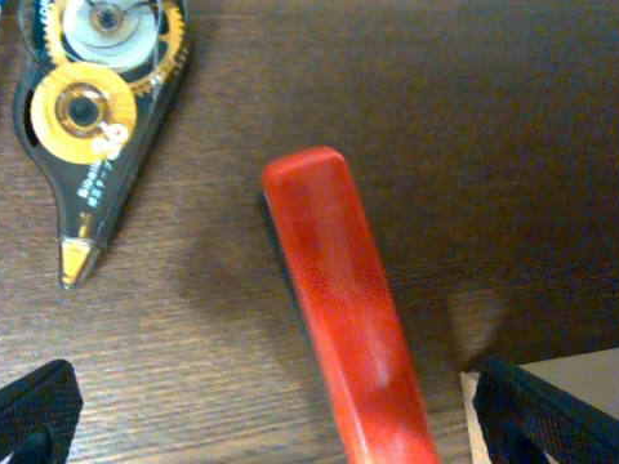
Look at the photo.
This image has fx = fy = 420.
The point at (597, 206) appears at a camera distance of 6.1 inches.
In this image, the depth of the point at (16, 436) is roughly 2.8 inches.
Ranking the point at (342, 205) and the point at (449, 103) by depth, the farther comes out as the point at (449, 103).
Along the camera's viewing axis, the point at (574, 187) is 6.1 inches out.
